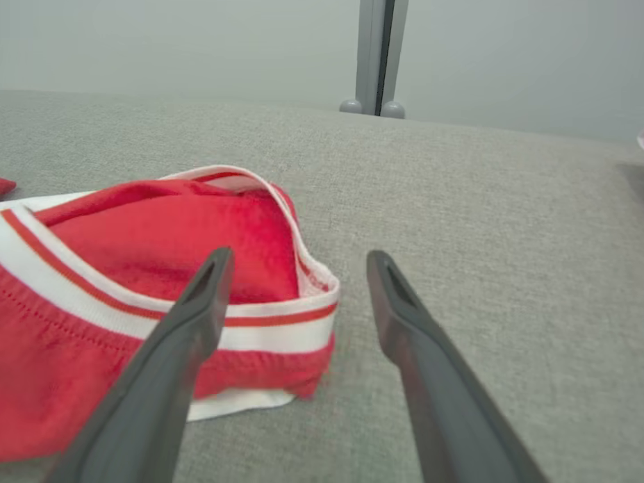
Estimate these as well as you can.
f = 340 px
Need depth of pixel (64, 248) from the camera.
Answer:
10.5cm
Need depth of the white-trimmed strap at pixel (278, 338) from the camera.
Answer:
11.9cm
Need depth of pixel (603, 377) from the camera.
Answer:
13.5cm
Need depth of pixel (23, 87) from the camera.
Answer:
75.1cm
Need depth of pixel (522, 428) from the camera.
Answer:
12.2cm
Need depth of pixel (400, 245) from the camera.
Answer:
18.1cm
